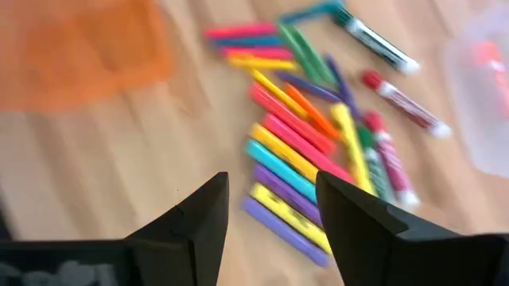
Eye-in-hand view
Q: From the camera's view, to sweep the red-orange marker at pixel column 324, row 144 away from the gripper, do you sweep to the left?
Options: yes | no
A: no
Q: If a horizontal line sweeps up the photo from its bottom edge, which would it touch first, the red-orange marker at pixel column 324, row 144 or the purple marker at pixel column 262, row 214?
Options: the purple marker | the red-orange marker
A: the purple marker
